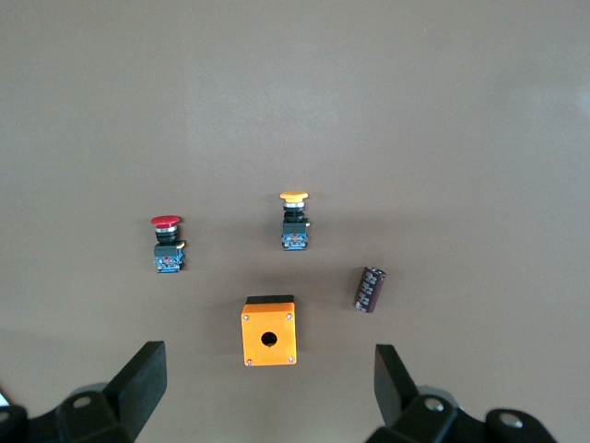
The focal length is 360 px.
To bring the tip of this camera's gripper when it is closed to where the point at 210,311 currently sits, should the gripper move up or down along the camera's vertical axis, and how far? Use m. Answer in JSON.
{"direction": "down", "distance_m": 0.074}

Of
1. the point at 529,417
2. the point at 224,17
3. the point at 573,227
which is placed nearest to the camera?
the point at 529,417

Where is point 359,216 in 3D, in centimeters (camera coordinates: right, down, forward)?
(9.0, -0.9, 51.7)

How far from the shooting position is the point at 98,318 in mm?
540

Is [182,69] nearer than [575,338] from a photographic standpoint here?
Yes

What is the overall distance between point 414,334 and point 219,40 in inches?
20.10

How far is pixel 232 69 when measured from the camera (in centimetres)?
47.8

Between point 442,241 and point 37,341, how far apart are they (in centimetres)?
63.6

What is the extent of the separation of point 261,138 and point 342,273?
228mm

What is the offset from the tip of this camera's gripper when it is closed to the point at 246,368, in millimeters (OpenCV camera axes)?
(-69, 169, 394)

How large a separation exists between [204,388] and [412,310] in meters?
0.35

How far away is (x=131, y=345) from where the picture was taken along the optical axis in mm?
549

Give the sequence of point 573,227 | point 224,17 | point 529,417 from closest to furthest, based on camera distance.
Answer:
point 529,417 → point 224,17 → point 573,227

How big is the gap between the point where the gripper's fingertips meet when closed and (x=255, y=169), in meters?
0.37

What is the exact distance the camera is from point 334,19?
46.9 centimetres

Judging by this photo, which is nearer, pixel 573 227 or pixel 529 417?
pixel 529 417

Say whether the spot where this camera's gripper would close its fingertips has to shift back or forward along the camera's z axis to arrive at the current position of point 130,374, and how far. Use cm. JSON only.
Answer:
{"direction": "back", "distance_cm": 4.1}

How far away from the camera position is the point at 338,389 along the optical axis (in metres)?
0.57

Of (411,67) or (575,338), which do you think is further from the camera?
(575,338)

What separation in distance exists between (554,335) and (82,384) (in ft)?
2.46

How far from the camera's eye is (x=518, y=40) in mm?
476

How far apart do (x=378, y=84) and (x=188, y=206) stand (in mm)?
314

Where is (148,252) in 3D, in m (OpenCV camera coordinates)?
(-0.218, 0.043, 0.522)

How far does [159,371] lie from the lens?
0.472 ft

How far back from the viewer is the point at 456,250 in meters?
0.53

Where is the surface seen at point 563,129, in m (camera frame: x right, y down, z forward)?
(0.376, -0.132, 0.498)

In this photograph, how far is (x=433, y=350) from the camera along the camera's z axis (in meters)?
0.56
